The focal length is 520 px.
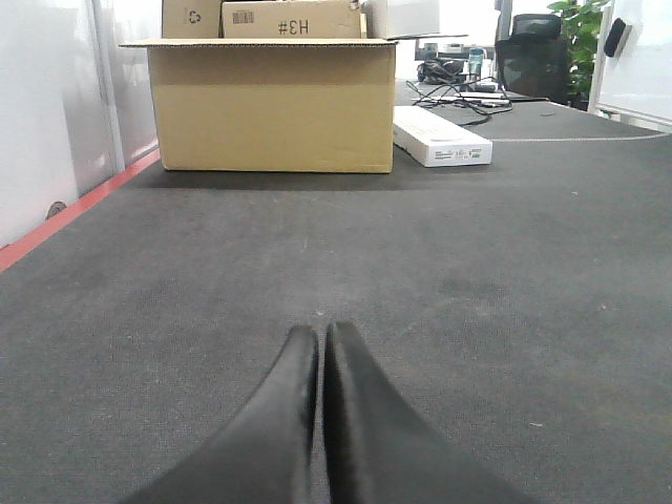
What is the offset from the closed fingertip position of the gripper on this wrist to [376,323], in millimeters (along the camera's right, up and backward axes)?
(45, -57, -358)

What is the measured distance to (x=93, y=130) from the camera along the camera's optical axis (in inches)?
36.08

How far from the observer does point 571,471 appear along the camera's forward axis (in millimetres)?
318

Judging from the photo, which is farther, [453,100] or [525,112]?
[453,100]

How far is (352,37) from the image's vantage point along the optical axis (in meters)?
0.94

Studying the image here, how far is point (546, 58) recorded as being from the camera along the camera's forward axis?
327.1cm

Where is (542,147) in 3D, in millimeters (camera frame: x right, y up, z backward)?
(506, 194, -1236)

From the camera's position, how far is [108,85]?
955 mm

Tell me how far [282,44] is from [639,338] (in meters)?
0.67

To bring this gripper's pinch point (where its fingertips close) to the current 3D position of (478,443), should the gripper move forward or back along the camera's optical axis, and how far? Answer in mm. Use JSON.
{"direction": "forward", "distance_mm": 220}

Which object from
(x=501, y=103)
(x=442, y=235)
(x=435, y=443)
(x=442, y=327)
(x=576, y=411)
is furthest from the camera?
(x=501, y=103)

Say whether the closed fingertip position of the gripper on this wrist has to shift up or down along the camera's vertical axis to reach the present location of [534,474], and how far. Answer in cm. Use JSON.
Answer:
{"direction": "down", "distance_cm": 11.8}

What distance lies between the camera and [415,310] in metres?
0.50

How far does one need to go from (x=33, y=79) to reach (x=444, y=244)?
2.156 ft

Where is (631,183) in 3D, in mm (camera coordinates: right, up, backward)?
(539, 83, -932)

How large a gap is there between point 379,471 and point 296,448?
0.51 inches

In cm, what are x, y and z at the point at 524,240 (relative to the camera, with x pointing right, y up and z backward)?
(25.2, -1.4, -66.8)

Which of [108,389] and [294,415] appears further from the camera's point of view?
[108,389]

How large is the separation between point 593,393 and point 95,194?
2.534 feet

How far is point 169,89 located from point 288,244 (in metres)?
0.37

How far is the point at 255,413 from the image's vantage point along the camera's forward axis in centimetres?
8.2

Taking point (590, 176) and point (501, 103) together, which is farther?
point (501, 103)

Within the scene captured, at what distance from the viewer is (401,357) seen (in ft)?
1.41

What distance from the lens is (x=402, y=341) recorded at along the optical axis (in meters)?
0.45

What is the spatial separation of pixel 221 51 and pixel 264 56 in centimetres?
7.2

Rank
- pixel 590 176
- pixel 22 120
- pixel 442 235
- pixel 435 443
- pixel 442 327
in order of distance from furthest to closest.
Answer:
pixel 590 176 → pixel 22 120 → pixel 442 235 → pixel 442 327 → pixel 435 443

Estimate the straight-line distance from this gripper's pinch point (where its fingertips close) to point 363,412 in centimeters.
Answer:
3.9
